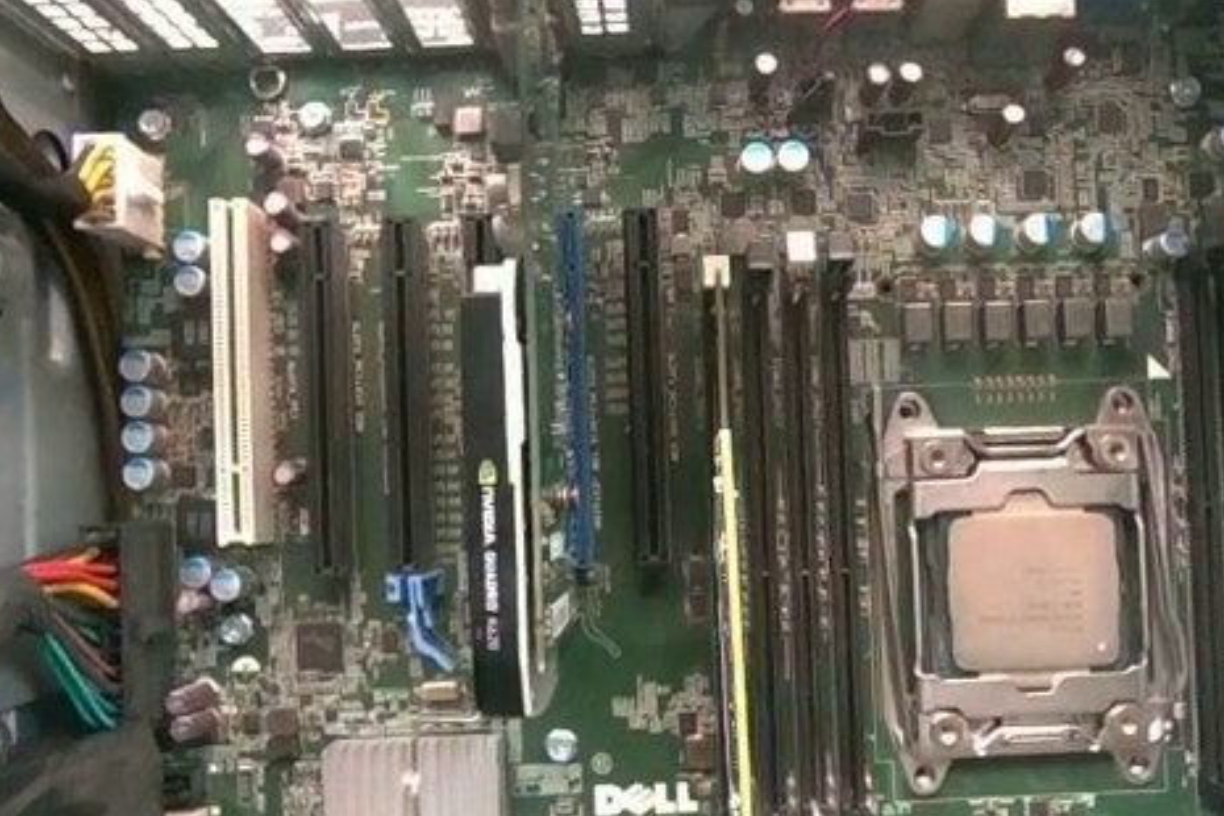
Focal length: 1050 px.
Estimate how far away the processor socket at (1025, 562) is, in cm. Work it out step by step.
Physical size ≈ 8.3 cm
Edges: (1017, 431), (1037, 754)
Apparent size = sqrt((1037 - 1017)^2 + (754 - 431)^2) = 324 px
Distance from the camera = focal length * physical size / apparent size = 1050 * 8.3 / 324 = 26.9 cm
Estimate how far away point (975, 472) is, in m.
0.266
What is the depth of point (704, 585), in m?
0.270
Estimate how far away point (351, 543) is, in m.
0.267
